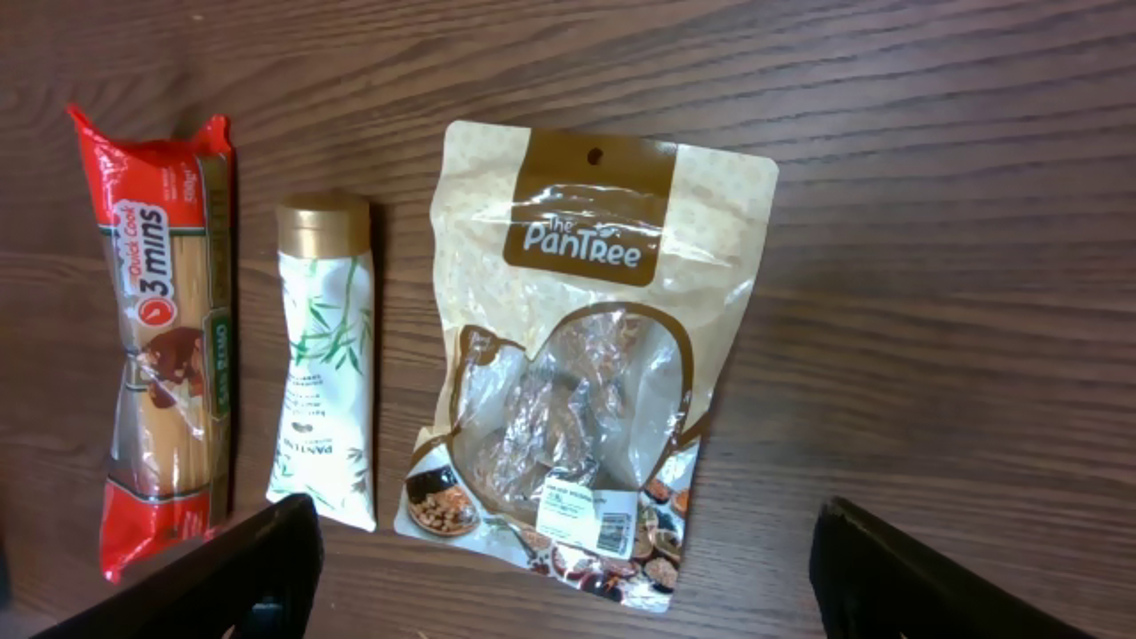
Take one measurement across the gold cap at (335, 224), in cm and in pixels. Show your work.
Physical size ≈ 4.4 cm
Edge pixels: (279, 226), (368, 223)
Size in pixels = √((368 - 279)² + (226 - 223)²) = 89 px
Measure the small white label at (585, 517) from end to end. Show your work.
Physical size ≈ 4.9 cm
Edge pixels: (538, 509), (634, 526)
Size in pixels = √((634 - 538)² + (526 - 509)²) = 97 px
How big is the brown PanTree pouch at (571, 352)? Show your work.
Physical size ≈ 22.4 cm
Edge pixels: (529, 568), (615, 136)
Size in pixels = √((615 - 529)² + (568 - 136)²) = 440 px
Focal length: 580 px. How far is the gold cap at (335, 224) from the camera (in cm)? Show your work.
Depth = focal length × physical size / size in pixels = 580 × 4.4 / 89 = 28.7 cm
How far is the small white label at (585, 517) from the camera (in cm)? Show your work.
Depth = focal length × physical size / size in pixels = 580 × 4.9 / 97 = 29.3 cm
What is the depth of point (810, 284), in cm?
25.3
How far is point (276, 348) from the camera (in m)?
0.38
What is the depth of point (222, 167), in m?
0.35
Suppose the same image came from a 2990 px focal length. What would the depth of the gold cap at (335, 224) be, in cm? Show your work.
Depth = focal length × physical size / size in pixels = 2990 × 4.4 / 89 = 147.8 cm
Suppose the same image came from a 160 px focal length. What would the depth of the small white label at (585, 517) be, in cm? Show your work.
Depth = focal length × physical size / size in pixels = 160 × 4.9 / 97 = 8.1 cm
